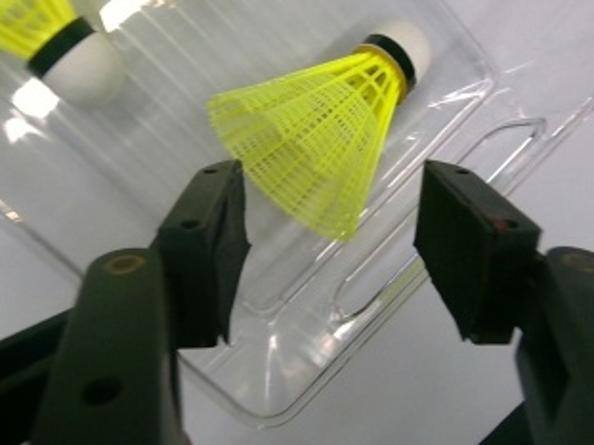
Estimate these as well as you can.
Q1. distance from camera to the yellow shuttlecock at [327, 134] (millimetres)?
A1. about 135 millimeters

Q2. Please tell me the depth of the surface at [71, 220] as seen from the camera. [millimetres]
A2. about 170 millimeters

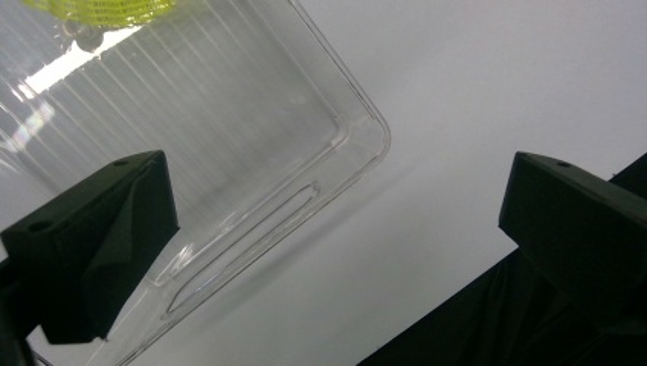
Q3. distance from camera to the surface at [475, 22] (millimetres)?
A3. about 190 millimeters

Q4. Please tell me the depth of the tray at [366, 138] as seen from the camera. [millimetres]
A4. about 197 millimeters

